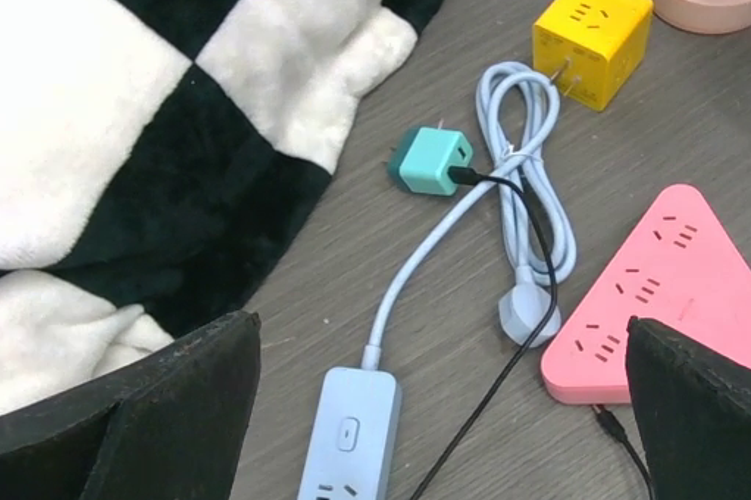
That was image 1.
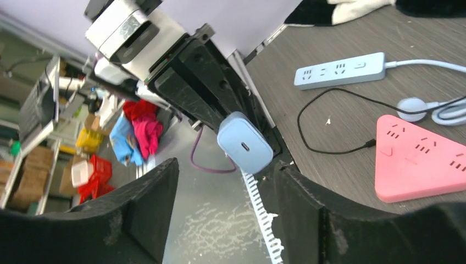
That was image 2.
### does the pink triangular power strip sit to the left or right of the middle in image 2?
right

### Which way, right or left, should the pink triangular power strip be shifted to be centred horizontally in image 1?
left

